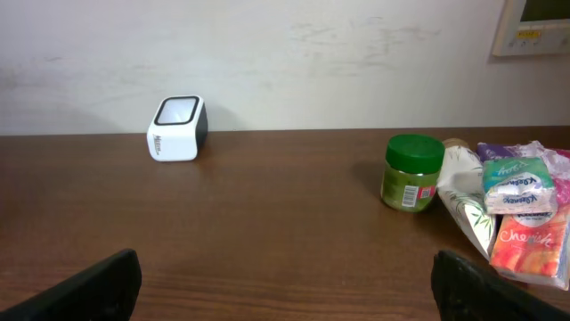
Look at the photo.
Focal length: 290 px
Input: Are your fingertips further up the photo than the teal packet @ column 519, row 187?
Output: No.
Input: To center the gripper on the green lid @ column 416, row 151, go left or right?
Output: Hmm, right.
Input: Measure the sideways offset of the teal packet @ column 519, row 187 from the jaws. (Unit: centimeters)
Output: It's 22.5 cm right.
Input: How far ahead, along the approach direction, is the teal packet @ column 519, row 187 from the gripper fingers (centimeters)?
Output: The teal packet @ column 519, row 187: 16.7 cm.
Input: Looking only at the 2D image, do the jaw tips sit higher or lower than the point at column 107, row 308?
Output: In the 2D image, the jaw tips appear higher than the point at column 107, row 308.
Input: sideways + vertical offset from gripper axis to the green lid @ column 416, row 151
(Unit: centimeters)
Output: The gripper should go 15.5 cm right and 6.0 cm down.
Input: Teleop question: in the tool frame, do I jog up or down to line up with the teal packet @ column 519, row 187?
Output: You'd move down.
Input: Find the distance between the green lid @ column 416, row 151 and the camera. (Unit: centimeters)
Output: Approximately 33.7 cm.
